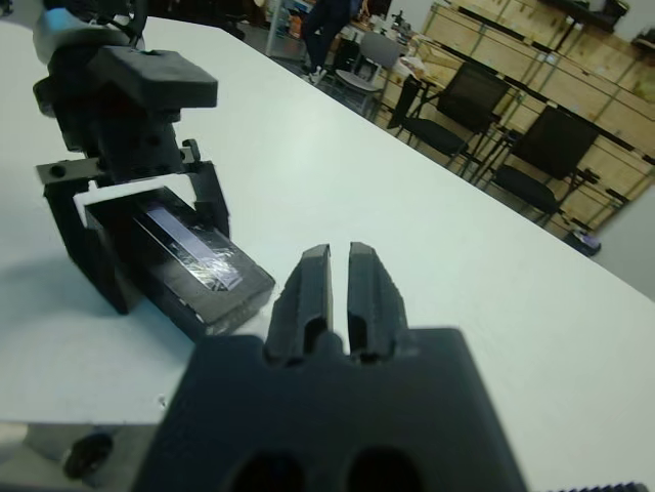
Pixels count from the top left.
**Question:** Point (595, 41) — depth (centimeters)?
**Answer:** 201.6 cm

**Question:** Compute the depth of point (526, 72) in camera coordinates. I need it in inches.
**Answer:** 91.8 in

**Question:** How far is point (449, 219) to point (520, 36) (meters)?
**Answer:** 2.792 m

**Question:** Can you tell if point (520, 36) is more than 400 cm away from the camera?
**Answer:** No

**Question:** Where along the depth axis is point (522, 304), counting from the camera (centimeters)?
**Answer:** 34.4 cm

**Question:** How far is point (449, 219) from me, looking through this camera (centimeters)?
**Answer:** 44.0 cm

